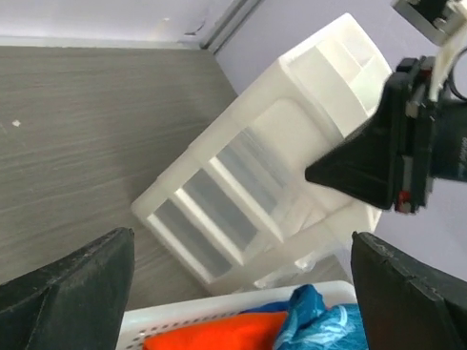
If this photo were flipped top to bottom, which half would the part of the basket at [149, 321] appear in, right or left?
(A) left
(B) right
A
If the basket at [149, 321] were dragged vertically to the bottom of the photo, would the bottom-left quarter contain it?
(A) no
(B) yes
B
